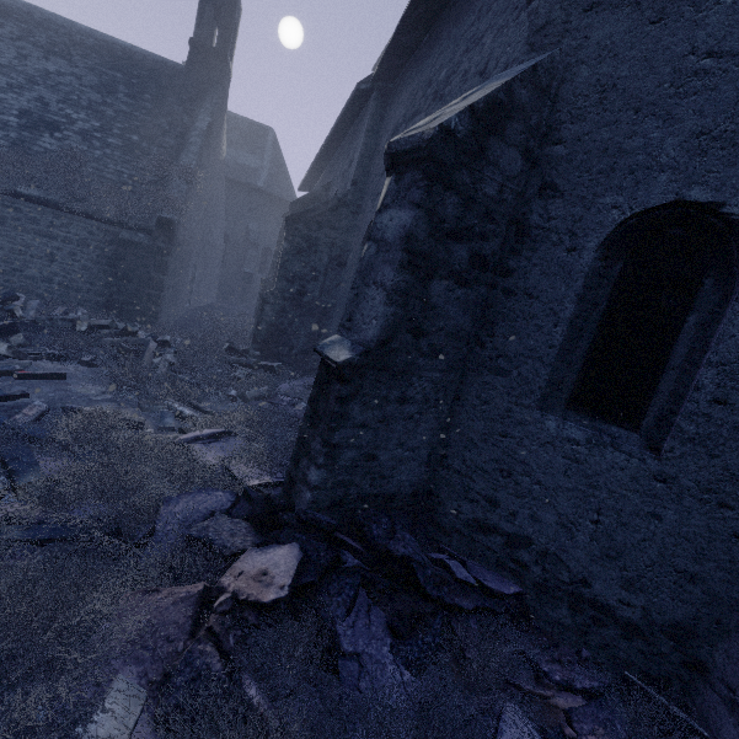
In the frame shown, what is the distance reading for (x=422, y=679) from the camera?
108 inches

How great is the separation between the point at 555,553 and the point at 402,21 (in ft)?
26.9

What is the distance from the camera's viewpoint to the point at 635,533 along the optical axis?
3.23m

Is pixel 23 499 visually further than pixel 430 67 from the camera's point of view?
No

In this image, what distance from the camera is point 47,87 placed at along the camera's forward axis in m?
11.8

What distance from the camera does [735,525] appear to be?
2888mm

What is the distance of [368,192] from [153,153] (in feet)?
25.1

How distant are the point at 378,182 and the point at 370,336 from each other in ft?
20.2

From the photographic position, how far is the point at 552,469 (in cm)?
358

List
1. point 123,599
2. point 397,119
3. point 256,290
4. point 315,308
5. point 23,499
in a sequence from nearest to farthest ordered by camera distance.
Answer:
1. point 123,599
2. point 23,499
3. point 397,119
4. point 315,308
5. point 256,290

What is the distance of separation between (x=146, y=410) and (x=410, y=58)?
820 cm

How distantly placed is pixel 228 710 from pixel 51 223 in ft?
39.8

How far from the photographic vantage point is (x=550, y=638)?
3.52 metres

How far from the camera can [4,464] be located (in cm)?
384

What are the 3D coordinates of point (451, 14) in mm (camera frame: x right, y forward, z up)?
(1225, 6022, 5303)

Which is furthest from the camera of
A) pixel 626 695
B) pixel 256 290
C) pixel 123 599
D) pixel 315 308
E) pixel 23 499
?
pixel 256 290

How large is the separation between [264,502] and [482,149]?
12.6 ft

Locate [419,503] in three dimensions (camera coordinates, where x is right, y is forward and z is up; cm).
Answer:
(55, 432, -148)

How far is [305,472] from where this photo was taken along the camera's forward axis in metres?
3.54

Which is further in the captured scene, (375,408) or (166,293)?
(166,293)

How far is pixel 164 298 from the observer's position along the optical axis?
10958mm

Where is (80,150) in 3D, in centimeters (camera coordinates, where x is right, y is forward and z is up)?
(-773, 1051, 584)

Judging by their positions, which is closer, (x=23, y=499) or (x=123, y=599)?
(x=123, y=599)
